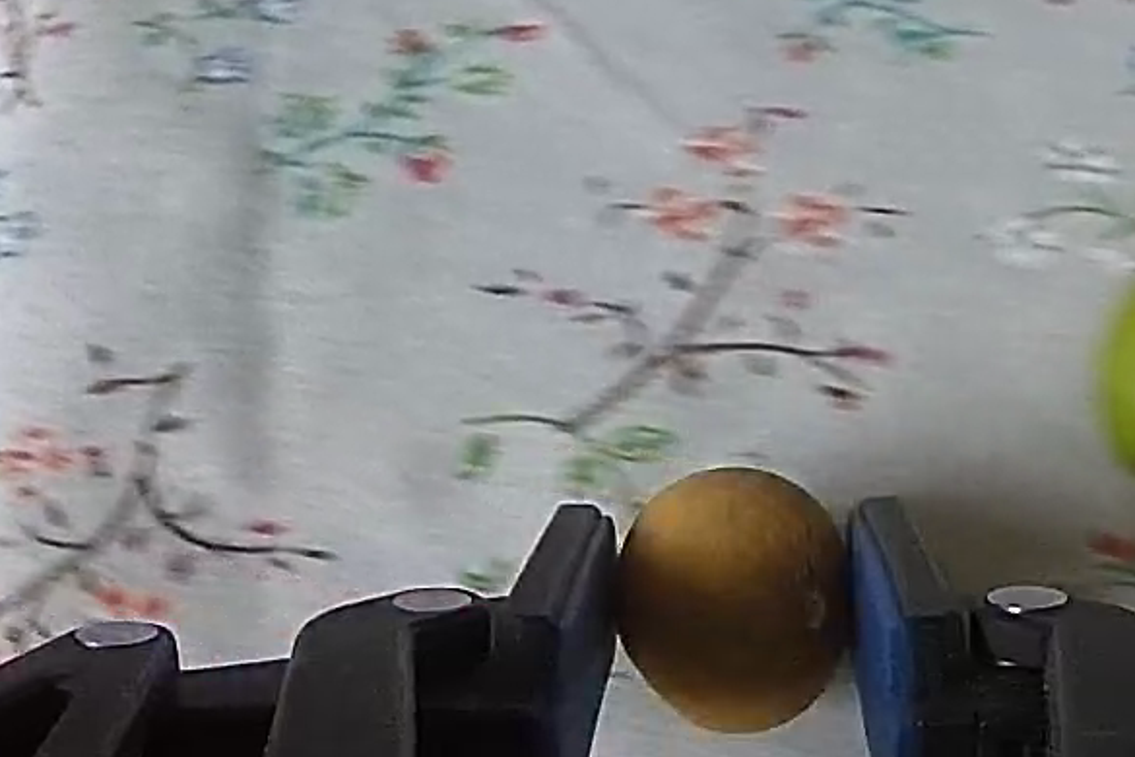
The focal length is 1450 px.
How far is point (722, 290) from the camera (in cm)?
21.5
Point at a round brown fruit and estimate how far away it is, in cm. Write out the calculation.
Position in the image: (732, 602)
Endpoints: (736, 468), (736, 734)
Size in the image = 734 − 468 = 266 px
Physical size ≈ 2.6 cm
Depth = focal length × physical size ÷ size in the image = 1450 × 2.6 ÷ 266 = 14.2 cm
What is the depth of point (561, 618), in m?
0.114
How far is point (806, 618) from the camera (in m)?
0.134
